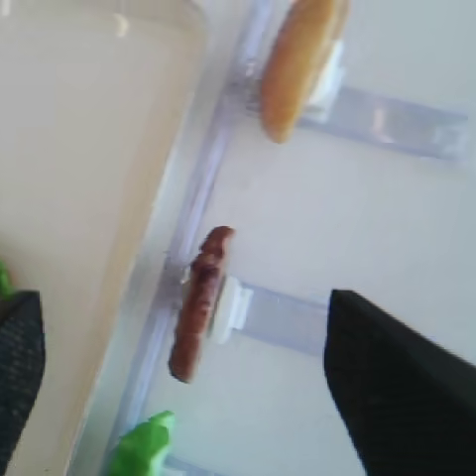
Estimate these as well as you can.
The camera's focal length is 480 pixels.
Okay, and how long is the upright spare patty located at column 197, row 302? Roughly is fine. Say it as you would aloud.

nine centimetres

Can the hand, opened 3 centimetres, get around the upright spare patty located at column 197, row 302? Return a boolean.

true

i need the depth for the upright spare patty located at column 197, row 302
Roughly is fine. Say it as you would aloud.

twenty-four centimetres

